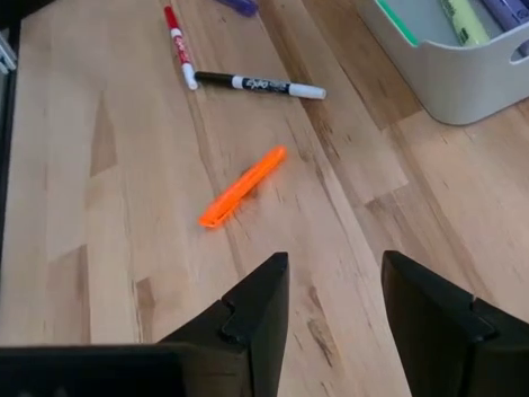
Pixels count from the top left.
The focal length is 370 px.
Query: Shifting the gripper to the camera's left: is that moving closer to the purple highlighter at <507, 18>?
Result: no
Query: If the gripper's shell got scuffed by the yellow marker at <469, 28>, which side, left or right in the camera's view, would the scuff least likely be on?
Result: left
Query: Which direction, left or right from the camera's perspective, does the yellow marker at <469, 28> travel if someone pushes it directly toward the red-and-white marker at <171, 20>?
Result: left
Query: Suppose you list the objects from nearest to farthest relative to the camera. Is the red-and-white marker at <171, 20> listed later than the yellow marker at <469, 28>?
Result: yes
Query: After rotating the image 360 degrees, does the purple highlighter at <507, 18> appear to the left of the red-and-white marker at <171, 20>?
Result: no
